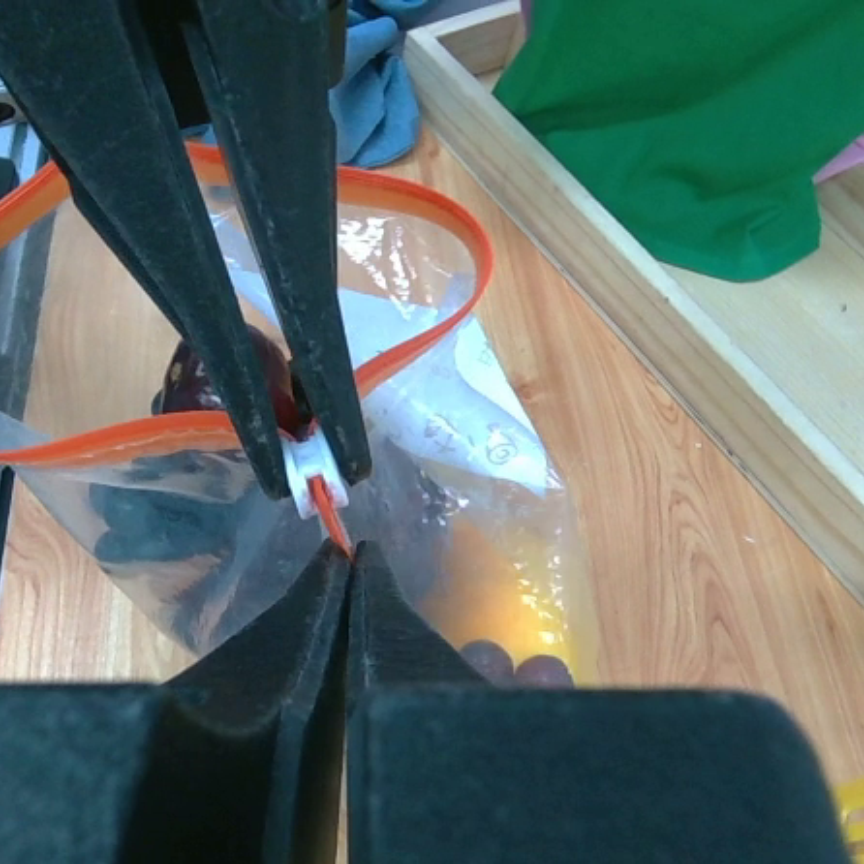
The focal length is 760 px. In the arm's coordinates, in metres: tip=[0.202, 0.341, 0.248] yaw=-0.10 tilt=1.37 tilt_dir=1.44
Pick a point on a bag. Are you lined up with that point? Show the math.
Bag: pixel (28, 369)
Where the gripper would land if lowered straight down: (282, 740)
Error right in the picture ≈ -0.156 m
Error up in the picture ≈ 0.194 m
Picture right, in the arm's axes = (cos(yaw), sin(yaw)) = (cos(-0.10), sin(-0.10)) = (0.995, -0.100)
Picture up, in the arm's axes = (-sin(yaw), cos(yaw)) = (0.100, 0.995)
Move = error right * picture right + error up * picture up = -0.156 * (0.995, -0.100) + 0.194 * (0.100, 0.995) = (-0.136, 0.209) m
Goal = tip + move = (0.202, 0.341) + (-0.136, 0.209) = (0.066, 0.550) m
Distance to move = sqrt((-0.136)^2 + 0.209^2) = 0.249 m
Lined up (within 0.02 m)? 0.249 >= 0.02, so no
